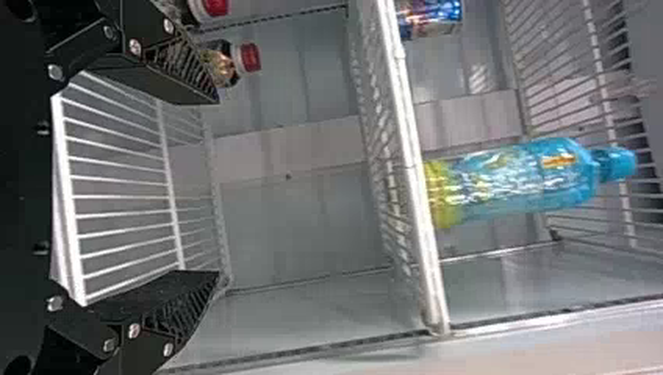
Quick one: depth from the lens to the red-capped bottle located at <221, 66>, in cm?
45.8 centimeters
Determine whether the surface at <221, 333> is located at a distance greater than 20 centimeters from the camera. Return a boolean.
True
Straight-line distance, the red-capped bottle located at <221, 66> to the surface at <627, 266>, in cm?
55.7 centimeters
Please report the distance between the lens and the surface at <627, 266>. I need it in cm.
38.5 centimeters
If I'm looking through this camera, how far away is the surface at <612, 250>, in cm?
45.7 centimeters
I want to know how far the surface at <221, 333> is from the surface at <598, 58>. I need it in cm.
57.1 centimeters
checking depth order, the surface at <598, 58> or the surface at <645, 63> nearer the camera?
The surface at <598, 58>
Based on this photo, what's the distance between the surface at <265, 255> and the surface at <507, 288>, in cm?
40.1 centimeters
